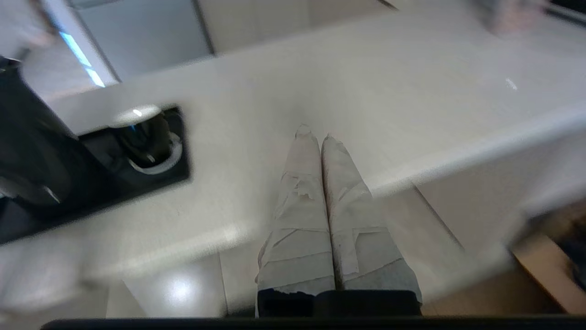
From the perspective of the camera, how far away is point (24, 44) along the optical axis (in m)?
3.36

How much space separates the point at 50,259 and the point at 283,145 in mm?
418

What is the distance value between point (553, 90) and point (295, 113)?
53.7 centimetres

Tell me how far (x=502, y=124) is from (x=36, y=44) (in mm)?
4558

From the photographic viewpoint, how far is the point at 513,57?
0.69m

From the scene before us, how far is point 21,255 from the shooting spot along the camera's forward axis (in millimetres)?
464

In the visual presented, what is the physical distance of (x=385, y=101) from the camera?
0.63m

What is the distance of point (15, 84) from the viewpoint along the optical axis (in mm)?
399

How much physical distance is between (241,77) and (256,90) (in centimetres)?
7.1

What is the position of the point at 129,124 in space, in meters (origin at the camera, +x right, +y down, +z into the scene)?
(-0.280, -0.073, 0.498)

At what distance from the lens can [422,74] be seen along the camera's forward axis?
26.95 inches

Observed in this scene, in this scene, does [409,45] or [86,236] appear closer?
[86,236]

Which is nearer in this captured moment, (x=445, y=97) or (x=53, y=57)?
(x=445, y=97)

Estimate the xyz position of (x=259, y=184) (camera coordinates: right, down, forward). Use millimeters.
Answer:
(-60, 29, 510)

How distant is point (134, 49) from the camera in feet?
5.68

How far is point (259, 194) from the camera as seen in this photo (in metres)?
0.50

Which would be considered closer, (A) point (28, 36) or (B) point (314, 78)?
(B) point (314, 78)
